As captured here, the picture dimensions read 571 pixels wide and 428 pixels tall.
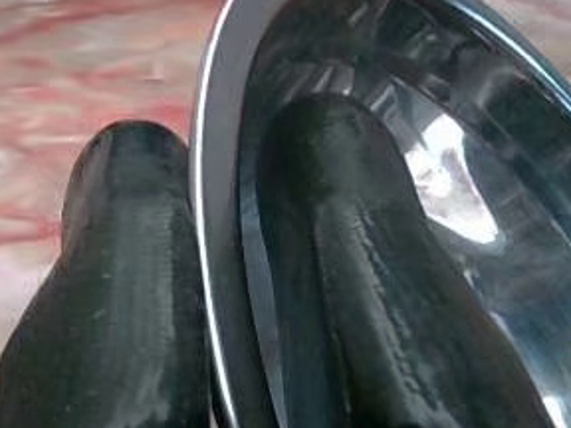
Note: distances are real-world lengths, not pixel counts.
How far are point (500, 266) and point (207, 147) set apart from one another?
0.116 meters

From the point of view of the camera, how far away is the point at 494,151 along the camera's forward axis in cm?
18.4

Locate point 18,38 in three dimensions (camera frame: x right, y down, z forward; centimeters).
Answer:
(-19.9, -13.0, 57.5)

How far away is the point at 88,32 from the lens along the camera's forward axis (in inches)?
23.28

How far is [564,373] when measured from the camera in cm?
18.6

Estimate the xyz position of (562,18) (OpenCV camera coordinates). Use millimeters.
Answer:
(215, -154, 653)

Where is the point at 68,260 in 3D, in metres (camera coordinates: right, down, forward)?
(-0.019, 0.004, 0.069)

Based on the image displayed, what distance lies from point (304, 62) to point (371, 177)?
60 mm

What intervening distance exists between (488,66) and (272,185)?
0.100 meters

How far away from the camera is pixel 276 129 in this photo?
95 mm

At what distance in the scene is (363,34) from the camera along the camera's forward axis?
0.496ft

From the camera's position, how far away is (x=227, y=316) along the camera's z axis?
0.073 m

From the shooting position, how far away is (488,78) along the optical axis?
0.580 feet

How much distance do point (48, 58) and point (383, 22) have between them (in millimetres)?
439

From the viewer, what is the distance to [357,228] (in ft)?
0.241

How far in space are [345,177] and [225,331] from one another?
2.0 centimetres

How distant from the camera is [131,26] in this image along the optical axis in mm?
607

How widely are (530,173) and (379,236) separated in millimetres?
124
